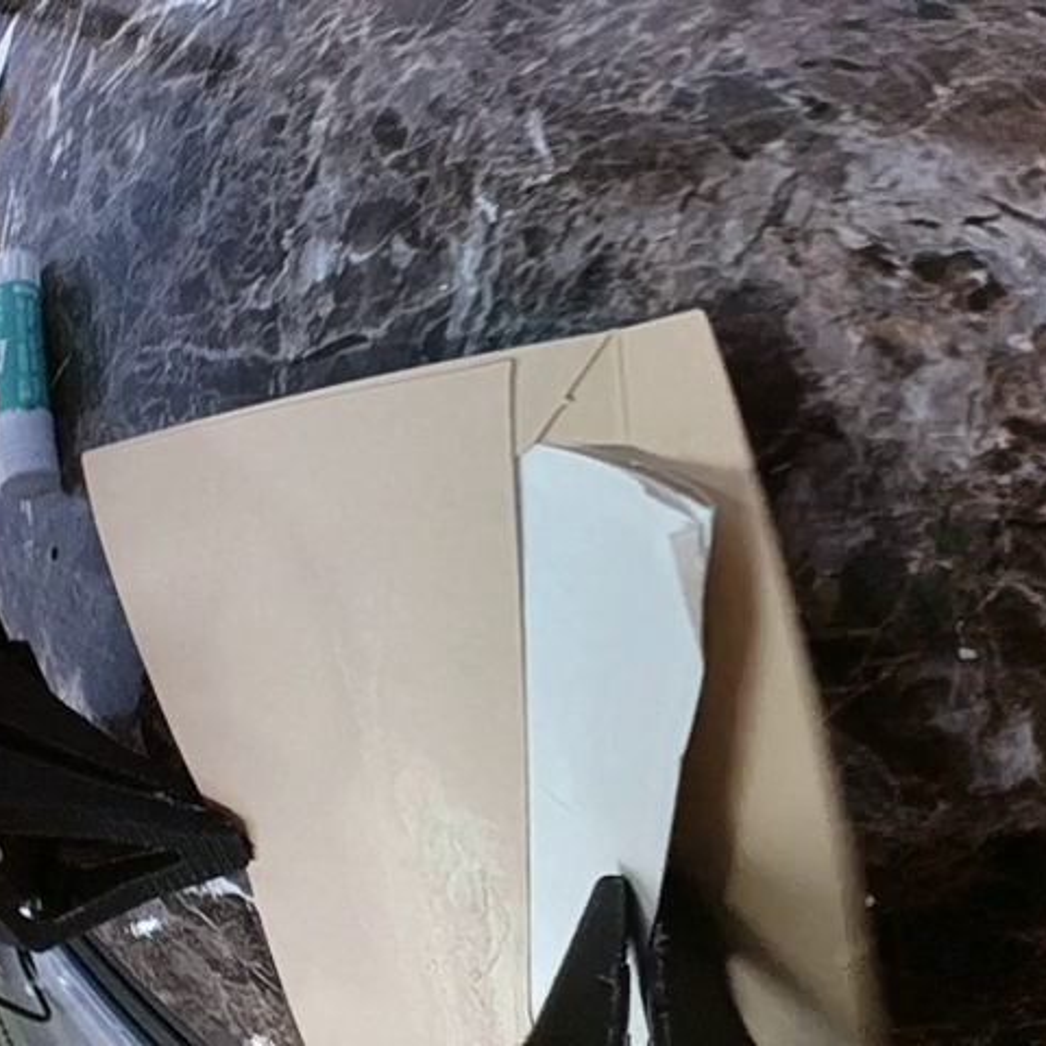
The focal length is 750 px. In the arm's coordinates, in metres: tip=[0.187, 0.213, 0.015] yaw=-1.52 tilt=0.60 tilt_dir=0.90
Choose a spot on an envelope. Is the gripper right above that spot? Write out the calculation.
Envelope: at (314, 550)
Spot straight below the gripper: (662, 879)
Error right in the image ≈ -0.065 m
Error up in the image ≈ 0.045 m
Image right, in the arm's axes = (cos(yaw), sin(yaw)) = (cos(-1.52), sin(-1.52)) = (0.051, -0.999)
Image up, in the arm's axes = (-sin(yaw), cos(yaw)) = (0.999, 0.051)
Move = error right · image right + error up · image up = -0.065 · (0.051, -0.999) + 0.045 · (0.999, 0.051) = (0.042, 0.067) m
Goal = tip + move = (0.187, 0.213) + (0.042, 0.067) = (0.229, 0.280) m
Length of the move = √(0.042² + 0.067²) = 0.079 m
Lined up (within 0.02 m)? 0.079 ≥ 0.02, so no
